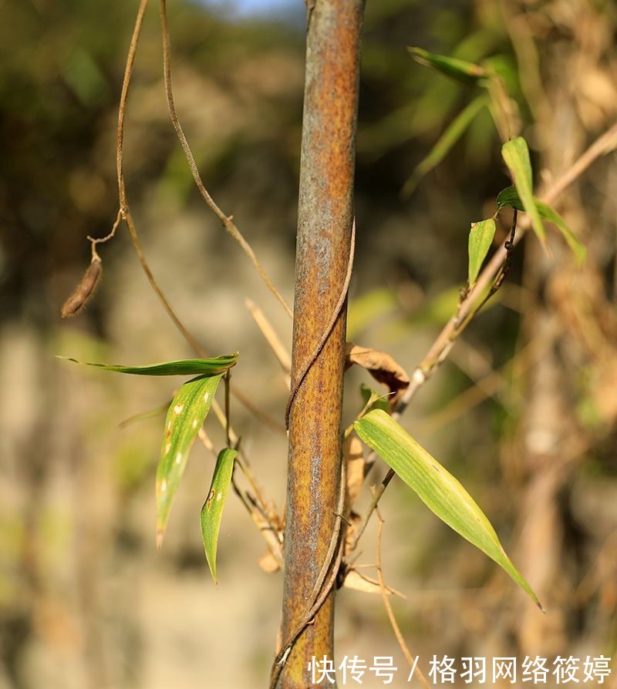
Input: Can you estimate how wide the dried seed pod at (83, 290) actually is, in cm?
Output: 0.6 cm
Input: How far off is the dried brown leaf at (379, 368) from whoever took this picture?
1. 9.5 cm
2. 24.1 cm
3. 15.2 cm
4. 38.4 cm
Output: 4
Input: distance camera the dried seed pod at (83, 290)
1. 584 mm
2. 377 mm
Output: 2
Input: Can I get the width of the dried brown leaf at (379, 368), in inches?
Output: 0.4 in
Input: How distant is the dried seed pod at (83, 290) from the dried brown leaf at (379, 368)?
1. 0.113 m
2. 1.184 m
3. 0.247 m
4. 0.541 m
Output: 1
